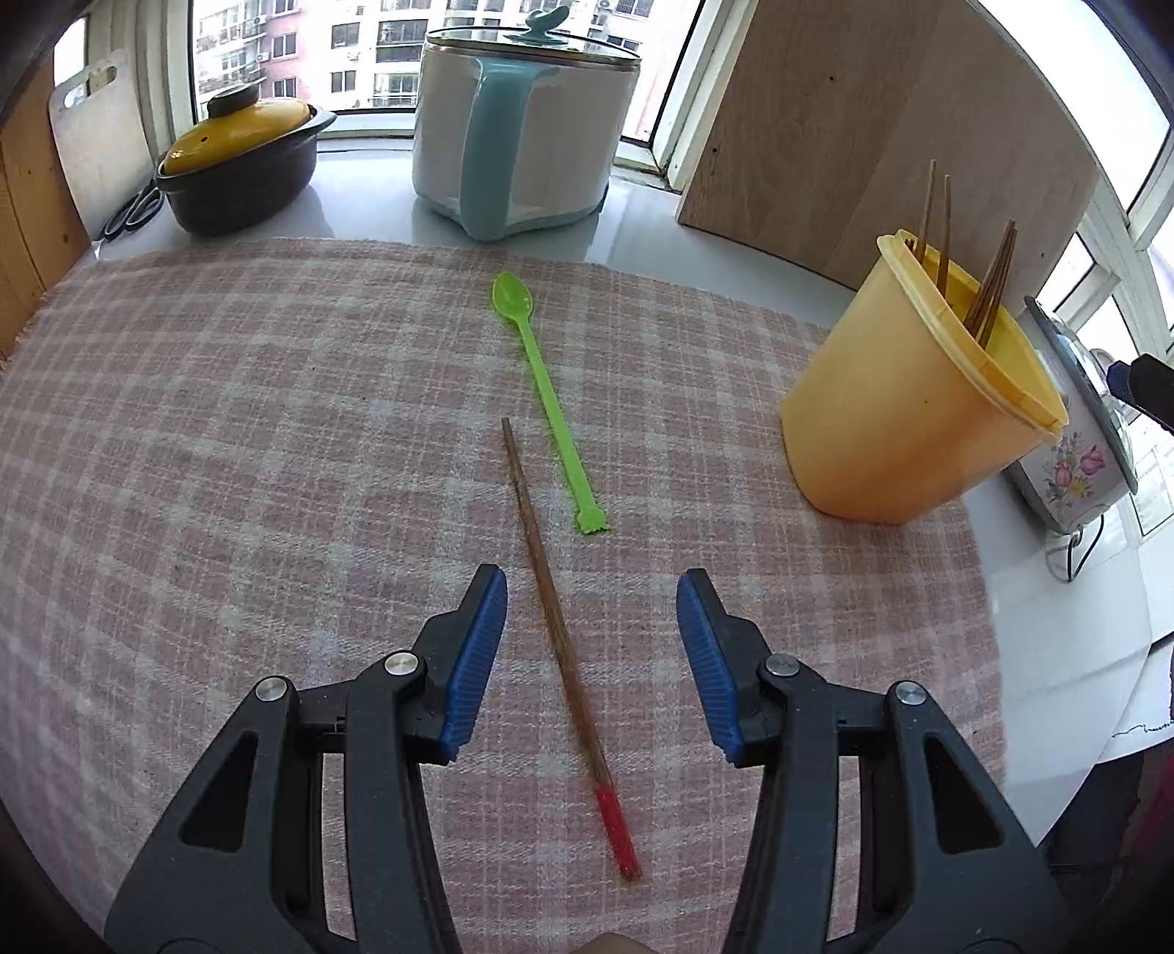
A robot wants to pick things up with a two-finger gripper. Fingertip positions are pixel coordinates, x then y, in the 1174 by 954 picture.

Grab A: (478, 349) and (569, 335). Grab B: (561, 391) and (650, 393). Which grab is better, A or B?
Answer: A

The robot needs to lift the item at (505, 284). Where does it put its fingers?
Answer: [[509, 372], [559, 365]]

